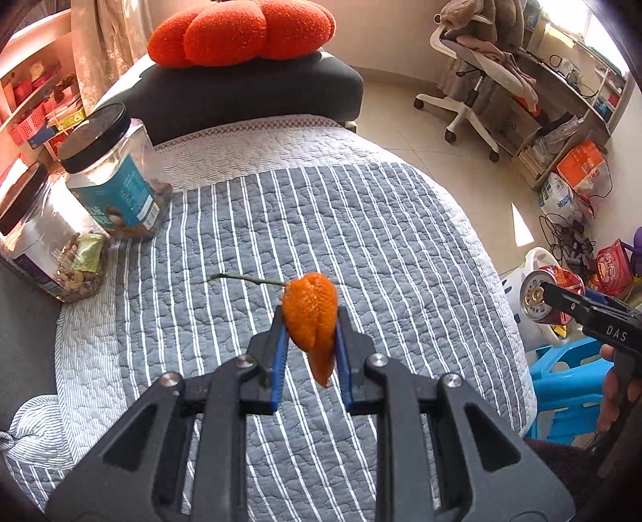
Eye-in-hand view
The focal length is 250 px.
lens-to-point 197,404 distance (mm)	61
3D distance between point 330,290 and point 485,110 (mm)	1868
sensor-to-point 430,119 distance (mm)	1104
